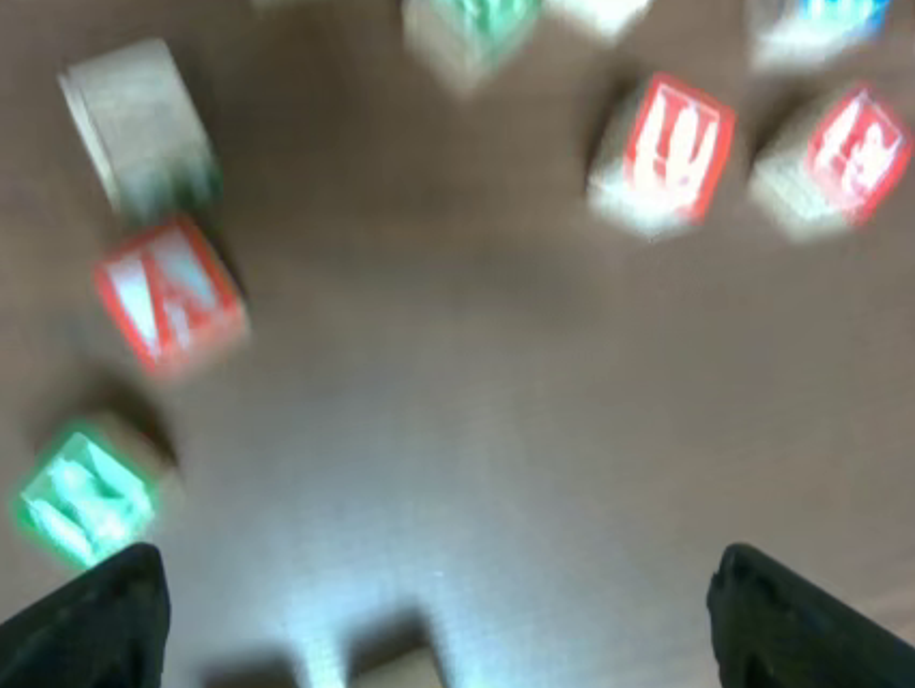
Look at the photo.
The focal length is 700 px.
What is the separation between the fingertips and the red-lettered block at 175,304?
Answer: 120 mm
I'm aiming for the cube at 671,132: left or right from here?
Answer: right
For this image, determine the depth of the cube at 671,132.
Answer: 210 mm
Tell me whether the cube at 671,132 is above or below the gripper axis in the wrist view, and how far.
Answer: up: 36 mm
